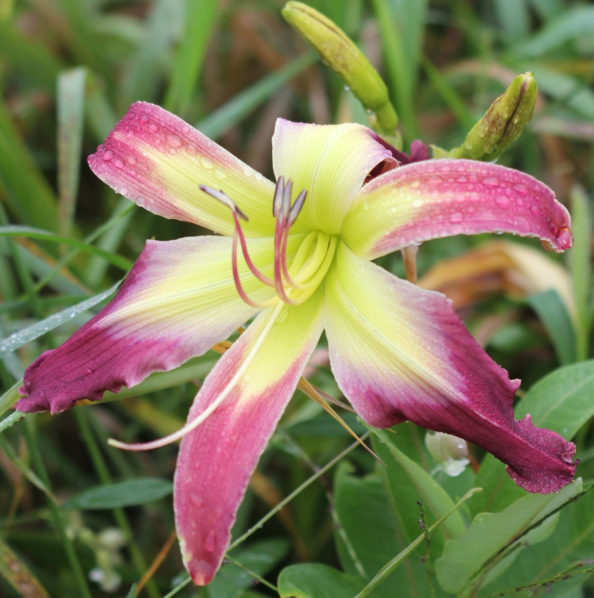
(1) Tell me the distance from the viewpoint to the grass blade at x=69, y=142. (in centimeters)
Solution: 41.4 cm
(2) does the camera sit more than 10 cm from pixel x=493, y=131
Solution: yes
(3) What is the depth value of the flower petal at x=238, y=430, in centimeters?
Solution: 24.1 cm
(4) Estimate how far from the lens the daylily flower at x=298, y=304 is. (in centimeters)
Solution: 25.8 cm
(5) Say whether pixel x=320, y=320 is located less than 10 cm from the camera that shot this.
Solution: no
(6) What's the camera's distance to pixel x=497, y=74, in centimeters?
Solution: 51.5 cm
